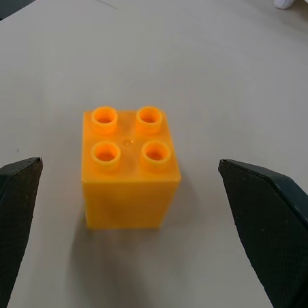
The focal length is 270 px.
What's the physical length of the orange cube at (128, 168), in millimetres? 50
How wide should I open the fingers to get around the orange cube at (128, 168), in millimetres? 33
